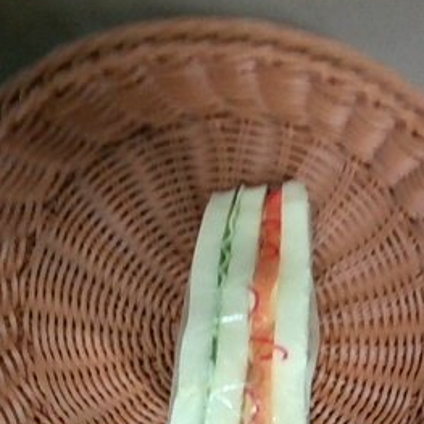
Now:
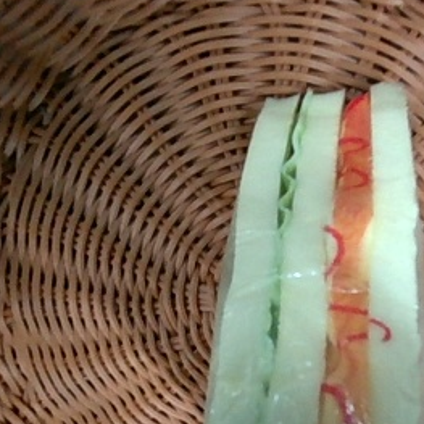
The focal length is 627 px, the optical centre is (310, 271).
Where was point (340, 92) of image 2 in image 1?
[263, 187]
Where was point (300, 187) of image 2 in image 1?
[233, 258]
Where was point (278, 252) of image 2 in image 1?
[217, 303]
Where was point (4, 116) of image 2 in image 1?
[27, 207]
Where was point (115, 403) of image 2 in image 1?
[111, 412]
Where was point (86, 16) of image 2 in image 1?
[85, 139]
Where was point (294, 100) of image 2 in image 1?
[231, 194]
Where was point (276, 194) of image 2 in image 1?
[217, 263]
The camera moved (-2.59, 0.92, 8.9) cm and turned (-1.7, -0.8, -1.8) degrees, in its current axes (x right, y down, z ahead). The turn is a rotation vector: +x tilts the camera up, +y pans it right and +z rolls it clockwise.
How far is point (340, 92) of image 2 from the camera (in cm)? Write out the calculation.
Match in image 1: (263, 187)
Lens distortion: small
Without the rotation = (263, 187) rotated by (1.7, 0.8, 1.8) degrees = (275, 167)
Shift in y = 167 - 92 = 75 px
Pixels from centre = 167 - 271 = -104 px
Depth = (focal length * move down - pixels from centre * move ahead) / shift = (627 * 0.92 - (-104) * 8.9) / 75 = (576.84 - (-925.6)) / 75 = 1502.44 / 75 = 20.0 cm
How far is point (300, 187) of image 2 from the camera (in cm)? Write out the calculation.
Match in image 1: (233, 258)
Lens distortion: small
Without the rotation = (233, 258) rotated by (1.7, 0.8, 1.8) degrees = (243, 237)
Shift in x = 243 - 300 = -57 px
Pixels from centre = 243 - 310 = -67 px
Depth = (focal length * move right - pixels from centre * move ahead) / shift = (627 * (-2.59) - (-67) * 8.9) / (-57) = (-1623.93 - (-596.3)) / (-57) = -1027.63 / (-57) = 18.0 cm
